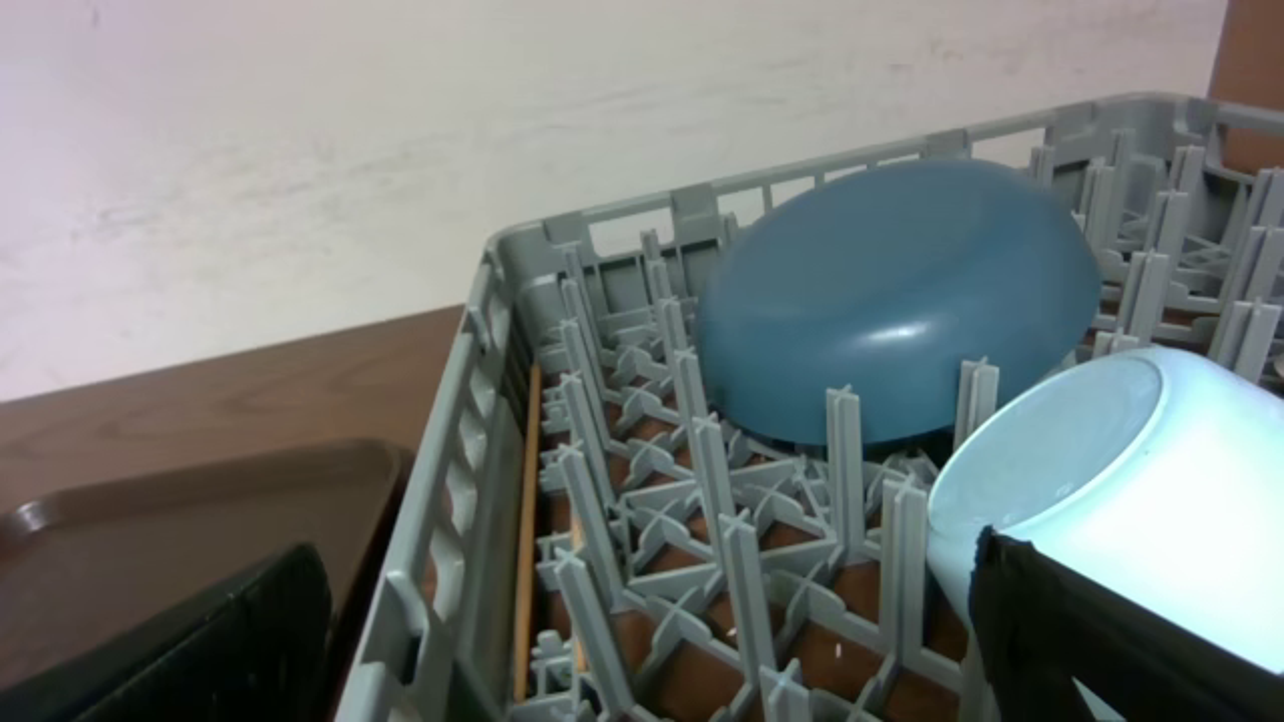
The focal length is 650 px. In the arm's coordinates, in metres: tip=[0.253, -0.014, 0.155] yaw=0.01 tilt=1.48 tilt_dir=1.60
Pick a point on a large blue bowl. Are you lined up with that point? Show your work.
Large blue bowl: at (915, 269)
Where the gripper would land if lowered straight down: below the image
Error right in the image ≈ 0.109 m
Error up in the image ≈ 0.195 m
Image right, in the arm's axes = (cos(yaw), sin(yaw)) = (cos(0.01), sin(0.01)) = (1.000, 0.010)
Image up, in the arm's axes = (-sin(yaw), cos(yaw)) = (-0.010, 1.000)
Move = error right · image right + error up · image up = 0.109 · (1.000, 0.010) + 0.195 · (-0.010, 1.000) = (0.107, 0.196) m
Target = tip + move = (0.253, -0.014) + (0.107, 0.196) = (0.360, 0.182) m
Distance to move = √(0.107² + 0.196²) = 0.223 m
Lined up (within 0.02 m)? 0.223 ≥ 0.02, so no
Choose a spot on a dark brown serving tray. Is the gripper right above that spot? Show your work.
Dark brown serving tray: at (113, 548)
Where the gripper would land if lowered straight down: below the image
Error right in the image ≈ -0.363 m
Error up in the image ≈ 0.218 m
Image right, in the arm's axes = (cos(yaw), sin(yaw)) = (cos(0.01), sin(0.01)) = (1.000, 0.010)
Image up, in the arm's axes = (-sin(yaw), cos(yaw)) = (-0.010, 1.000)
Move = error right · image right + error up · image up = -0.363 · (1.000, 0.010) + 0.218 · (-0.010, 1.000) = (-0.365, 0.214) m
Target = tip + move = (0.253, -0.014) + (-0.365, 0.214) = (-0.112, 0.200) m
Distance to move = √((-0.365)² + 0.214²) = 0.423 m
Lined up (within 0.02 m)? 0.423 ≥ 0.02, so no
